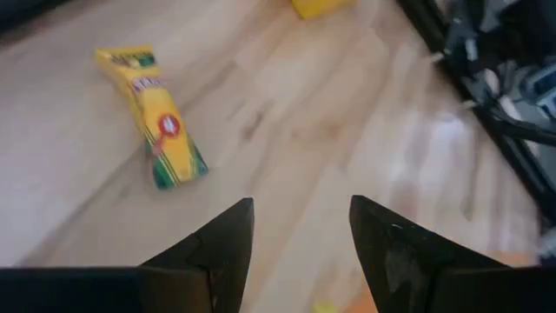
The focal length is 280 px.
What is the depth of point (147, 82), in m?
0.176
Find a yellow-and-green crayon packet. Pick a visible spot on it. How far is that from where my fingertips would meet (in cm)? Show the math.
Where the fingertips would meet: at (305, 208), depth ≈ 11.0 cm
Yellow-and-green crayon packet: at (128, 63), depth ≈ 17.3 cm
Ahead = object depth - fingertip depth = 17.3 - 11.0 = 6.3 cm
Right of the fingertips ≈ -10.4 cm
Down from the fingertips ≈ -7.8 cm
Straight-line distance = √(ahead² + right² + down²) = √(6.3² + (-10.4)² + (-7.8)²) = 14.4 cm
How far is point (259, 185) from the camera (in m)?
0.230
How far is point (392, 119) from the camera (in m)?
0.357
